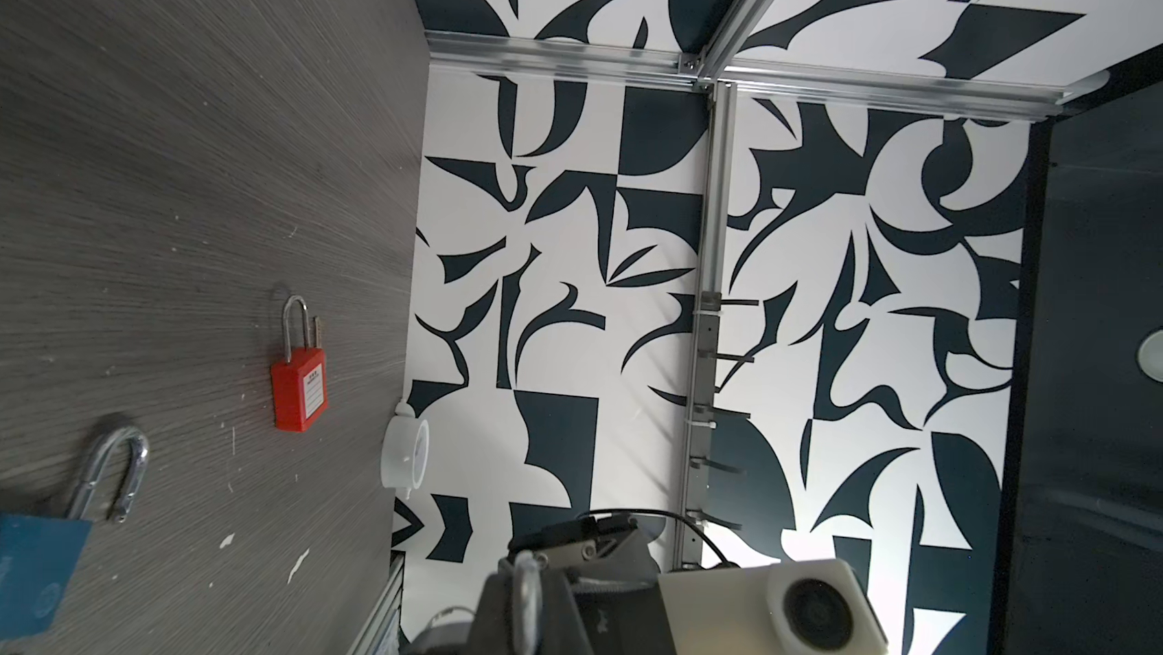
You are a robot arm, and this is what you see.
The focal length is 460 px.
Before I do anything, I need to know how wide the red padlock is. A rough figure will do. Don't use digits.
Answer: Four centimetres.
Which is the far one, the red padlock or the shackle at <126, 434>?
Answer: The red padlock.
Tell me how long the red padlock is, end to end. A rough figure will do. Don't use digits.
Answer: Nine centimetres.
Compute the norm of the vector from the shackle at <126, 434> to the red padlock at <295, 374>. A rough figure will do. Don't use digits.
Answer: Twelve centimetres.
